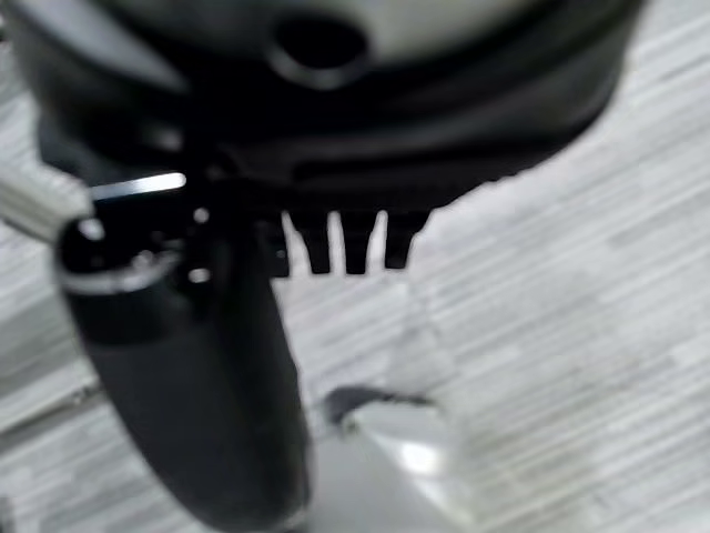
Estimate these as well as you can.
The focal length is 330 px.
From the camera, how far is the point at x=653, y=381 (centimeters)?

about 52 centimeters

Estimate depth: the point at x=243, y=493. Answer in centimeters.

about 6 centimeters

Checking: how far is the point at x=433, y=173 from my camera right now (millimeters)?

about 67 millimeters

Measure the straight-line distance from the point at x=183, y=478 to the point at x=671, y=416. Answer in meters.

about 0.69 meters

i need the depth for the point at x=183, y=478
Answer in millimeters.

about 62 millimeters

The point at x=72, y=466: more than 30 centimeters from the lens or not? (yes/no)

yes

